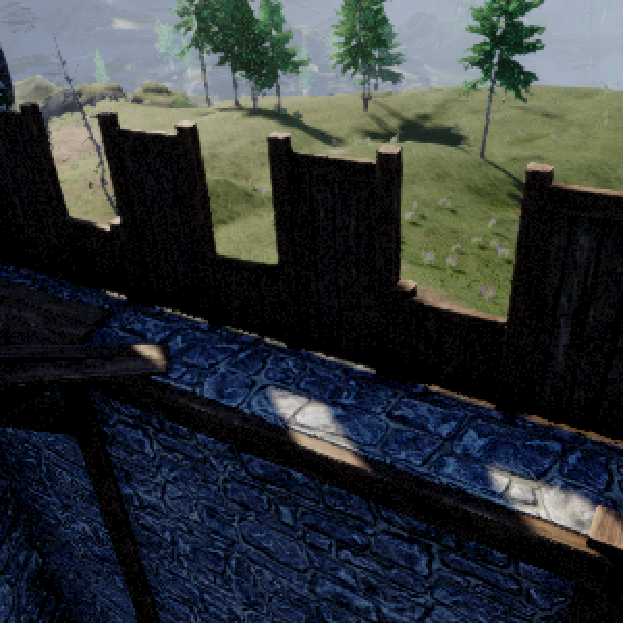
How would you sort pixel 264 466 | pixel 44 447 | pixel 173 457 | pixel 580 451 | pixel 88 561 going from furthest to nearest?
pixel 88 561 > pixel 44 447 > pixel 173 457 > pixel 264 466 > pixel 580 451

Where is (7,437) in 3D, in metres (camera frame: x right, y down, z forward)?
(-3.97, 1.65, 8.51)

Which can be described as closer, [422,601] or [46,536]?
[422,601]

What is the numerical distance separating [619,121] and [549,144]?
6829 millimetres

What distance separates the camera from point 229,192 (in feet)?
122

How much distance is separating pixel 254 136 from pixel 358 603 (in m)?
44.1

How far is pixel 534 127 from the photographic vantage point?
174ft

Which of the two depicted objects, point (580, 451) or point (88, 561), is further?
point (88, 561)

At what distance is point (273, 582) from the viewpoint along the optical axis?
6.85 meters

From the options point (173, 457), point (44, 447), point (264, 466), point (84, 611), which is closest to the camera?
point (264, 466)

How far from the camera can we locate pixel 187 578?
25.8 ft

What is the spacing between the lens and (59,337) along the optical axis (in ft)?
21.5

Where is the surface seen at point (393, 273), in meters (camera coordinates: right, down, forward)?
(0.64, -0.30, 5.31)

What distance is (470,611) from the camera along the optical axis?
5417mm

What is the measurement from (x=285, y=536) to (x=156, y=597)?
3.35 metres

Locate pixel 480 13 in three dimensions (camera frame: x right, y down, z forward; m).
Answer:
(9.98, -17.60, 40.07)

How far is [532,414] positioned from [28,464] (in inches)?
256

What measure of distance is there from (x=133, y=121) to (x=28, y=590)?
55494 millimetres

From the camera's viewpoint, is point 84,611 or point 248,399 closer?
point 248,399

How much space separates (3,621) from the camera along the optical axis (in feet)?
28.9

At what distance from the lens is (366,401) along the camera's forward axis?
5.64 meters

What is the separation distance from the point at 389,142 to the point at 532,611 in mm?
49918

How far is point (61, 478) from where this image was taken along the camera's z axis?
8295 millimetres
